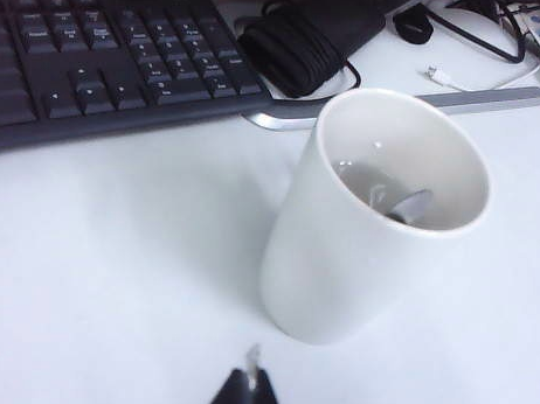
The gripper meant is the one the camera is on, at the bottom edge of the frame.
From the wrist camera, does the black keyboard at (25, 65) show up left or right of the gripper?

Left

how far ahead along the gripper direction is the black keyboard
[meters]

0.245 meters

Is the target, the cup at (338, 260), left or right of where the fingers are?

Right

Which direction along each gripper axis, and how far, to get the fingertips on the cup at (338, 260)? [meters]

0.023 meters right, 0.059 meters down and 0.111 meters forward

